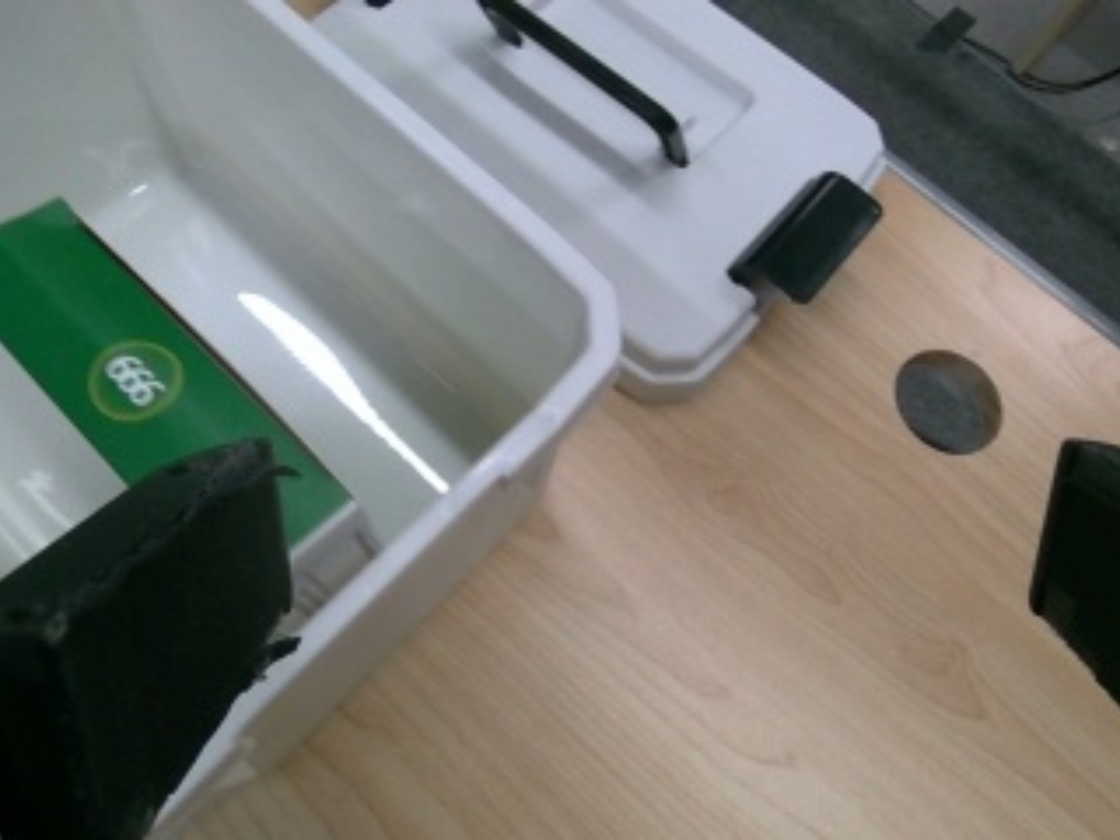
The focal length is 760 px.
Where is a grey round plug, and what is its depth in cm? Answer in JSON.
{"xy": [946, 404], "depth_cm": 33.0}
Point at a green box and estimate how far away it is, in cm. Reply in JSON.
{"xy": [117, 376], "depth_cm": 14.3}
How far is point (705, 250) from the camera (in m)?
0.304
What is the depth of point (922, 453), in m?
0.320
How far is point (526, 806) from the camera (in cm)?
25.5
